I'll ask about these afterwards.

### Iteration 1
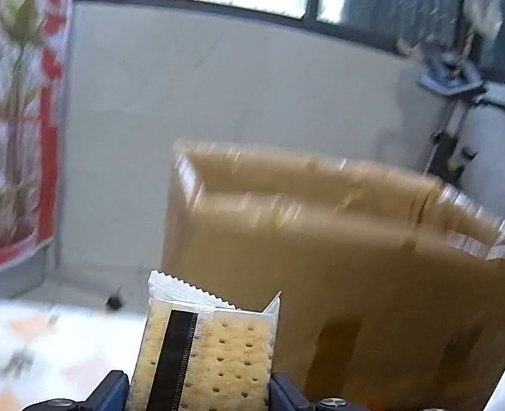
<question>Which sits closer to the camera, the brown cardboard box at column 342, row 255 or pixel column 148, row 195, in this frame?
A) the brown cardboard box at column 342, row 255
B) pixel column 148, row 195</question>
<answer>A)</answer>
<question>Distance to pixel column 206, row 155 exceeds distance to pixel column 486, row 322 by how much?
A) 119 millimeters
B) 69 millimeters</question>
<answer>A)</answer>

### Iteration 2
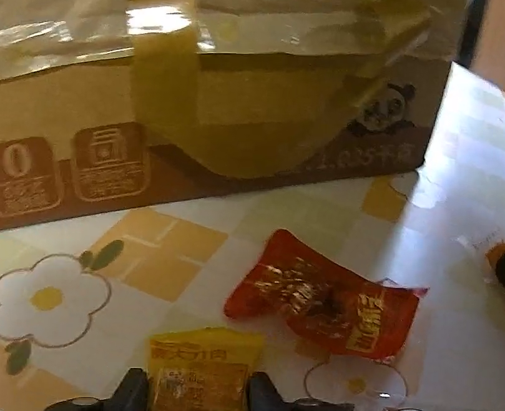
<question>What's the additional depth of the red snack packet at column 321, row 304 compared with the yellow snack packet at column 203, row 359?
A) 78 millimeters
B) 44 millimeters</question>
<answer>B)</answer>
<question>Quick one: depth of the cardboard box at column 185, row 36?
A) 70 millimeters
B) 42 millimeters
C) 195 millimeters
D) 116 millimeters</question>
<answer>C)</answer>
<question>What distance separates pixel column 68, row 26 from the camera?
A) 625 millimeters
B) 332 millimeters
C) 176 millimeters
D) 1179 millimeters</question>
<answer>C)</answer>
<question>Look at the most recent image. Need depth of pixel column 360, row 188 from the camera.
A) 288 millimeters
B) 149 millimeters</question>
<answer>A)</answer>
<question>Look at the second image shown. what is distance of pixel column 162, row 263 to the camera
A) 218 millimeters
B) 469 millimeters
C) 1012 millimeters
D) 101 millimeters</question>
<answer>A)</answer>
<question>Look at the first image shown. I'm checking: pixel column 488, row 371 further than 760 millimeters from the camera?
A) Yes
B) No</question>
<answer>B)</answer>
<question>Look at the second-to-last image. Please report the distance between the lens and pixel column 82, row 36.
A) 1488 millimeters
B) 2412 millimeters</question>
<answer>A)</answer>
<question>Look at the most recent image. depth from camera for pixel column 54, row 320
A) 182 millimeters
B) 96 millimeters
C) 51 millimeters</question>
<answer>A)</answer>
